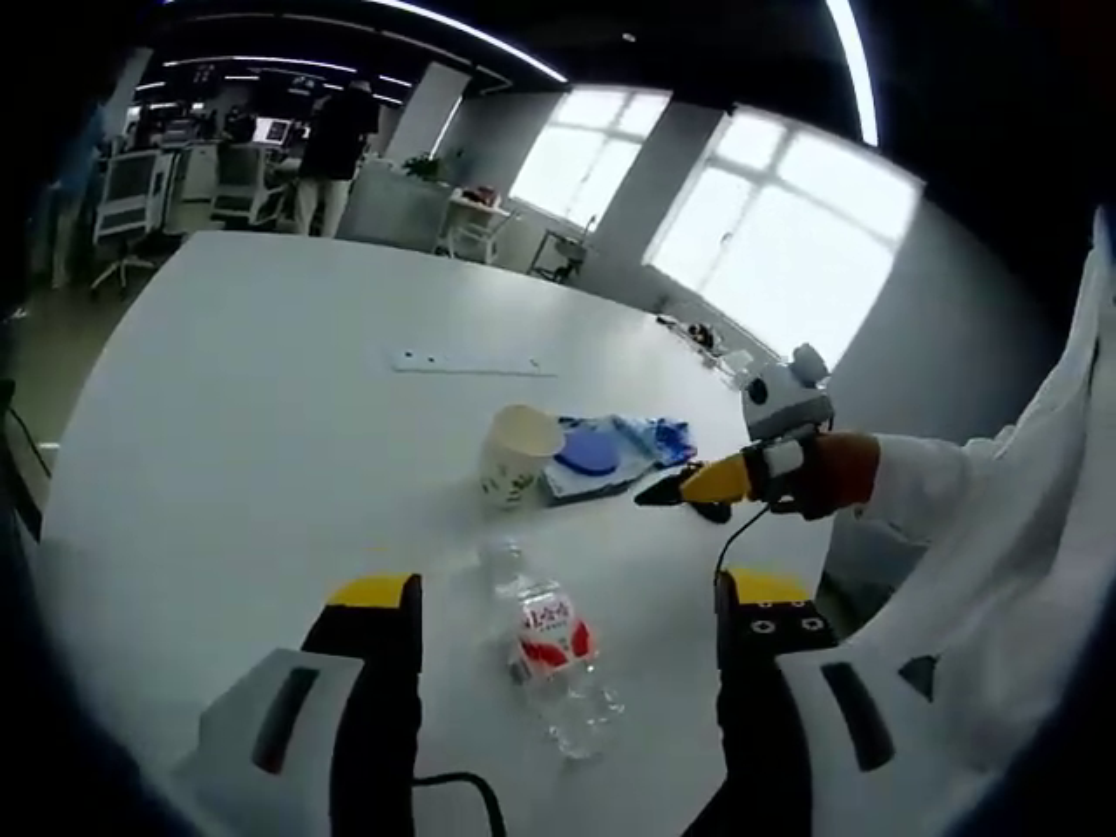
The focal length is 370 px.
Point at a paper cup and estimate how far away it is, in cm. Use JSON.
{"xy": [525, 436], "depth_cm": 33.0}
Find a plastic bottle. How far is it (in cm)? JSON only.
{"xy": [548, 644], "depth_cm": 19.1}
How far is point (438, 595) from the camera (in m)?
0.23
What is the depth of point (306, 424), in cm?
29.1
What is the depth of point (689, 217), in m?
2.58
